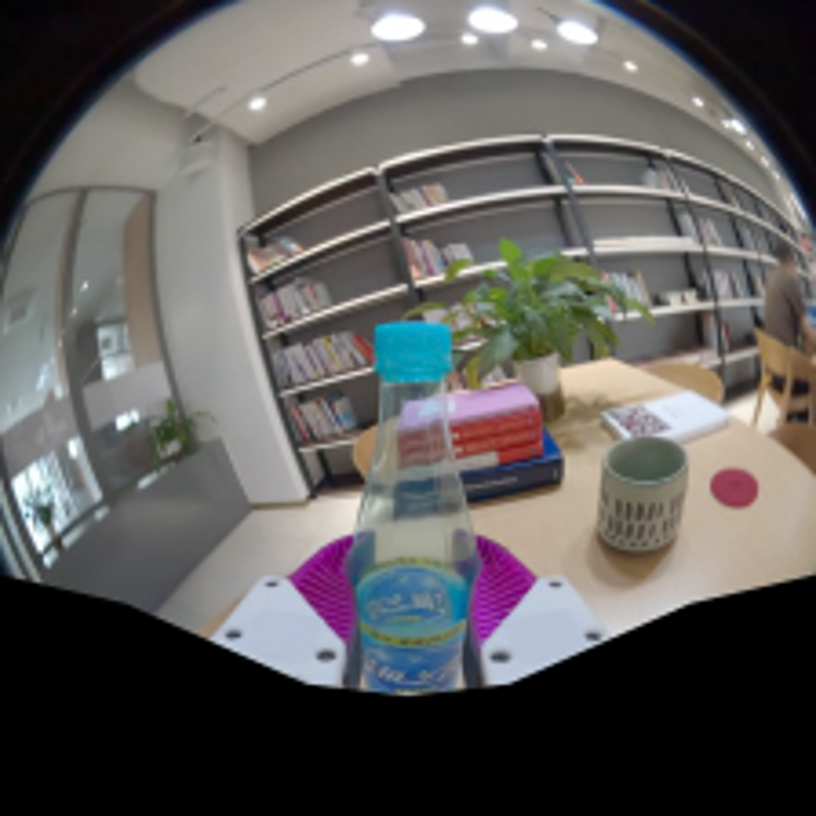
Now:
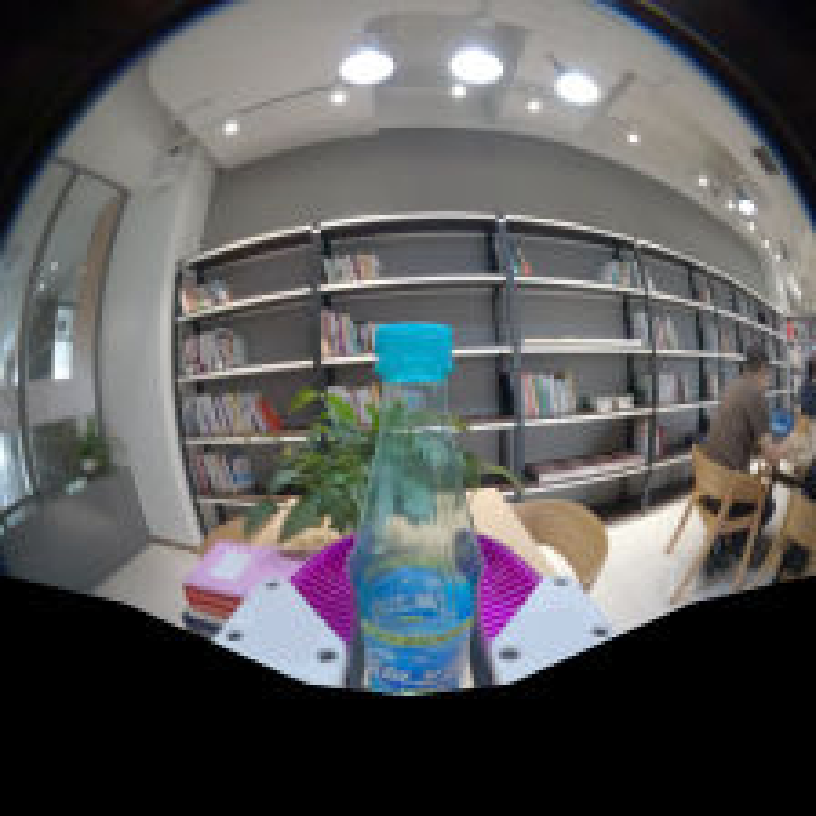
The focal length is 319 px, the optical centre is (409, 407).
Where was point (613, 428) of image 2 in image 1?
[685, 322]
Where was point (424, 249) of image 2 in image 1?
[482, 173]
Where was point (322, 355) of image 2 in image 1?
[413, 278]
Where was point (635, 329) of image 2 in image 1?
[684, 230]
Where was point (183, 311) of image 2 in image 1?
[255, 272]
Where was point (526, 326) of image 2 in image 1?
[593, 229]
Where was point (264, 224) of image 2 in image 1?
[316, 179]
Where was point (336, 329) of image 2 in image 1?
[421, 254]
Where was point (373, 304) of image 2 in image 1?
[448, 228]
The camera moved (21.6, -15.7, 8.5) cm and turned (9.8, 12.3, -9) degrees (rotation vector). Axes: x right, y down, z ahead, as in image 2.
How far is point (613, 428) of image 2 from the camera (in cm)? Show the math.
In image 1: (685, 322)
Lens distortion: too large to triangulate
Depth by eye ≈ 200.8 cm
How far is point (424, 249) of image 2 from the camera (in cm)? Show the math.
In image 1: (482, 173)
Lens distortion: too large to triangulate
Depth by eye ≈ 189.6 cm
